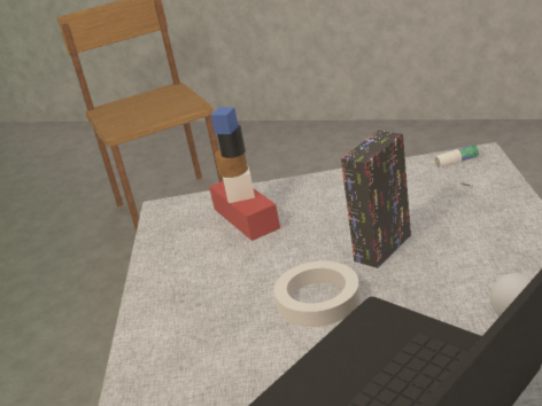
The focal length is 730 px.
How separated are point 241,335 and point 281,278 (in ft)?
0.322

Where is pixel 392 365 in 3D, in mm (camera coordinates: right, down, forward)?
(132, 178, 796)

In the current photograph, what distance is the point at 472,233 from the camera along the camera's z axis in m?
1.019

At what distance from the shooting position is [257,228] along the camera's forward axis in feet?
3.587

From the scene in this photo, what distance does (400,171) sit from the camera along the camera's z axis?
0.976 m

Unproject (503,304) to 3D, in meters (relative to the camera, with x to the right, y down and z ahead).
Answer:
(0.261, 0.114, 0.818)

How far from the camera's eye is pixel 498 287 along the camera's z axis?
82.7 cm

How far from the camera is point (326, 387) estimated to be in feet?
2.575

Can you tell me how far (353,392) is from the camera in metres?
0.771

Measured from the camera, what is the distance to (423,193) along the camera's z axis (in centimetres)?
113.8

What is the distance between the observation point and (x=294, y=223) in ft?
3.685

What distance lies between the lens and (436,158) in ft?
3.924

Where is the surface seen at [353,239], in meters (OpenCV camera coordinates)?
(0.111, 0.049, 0.985)
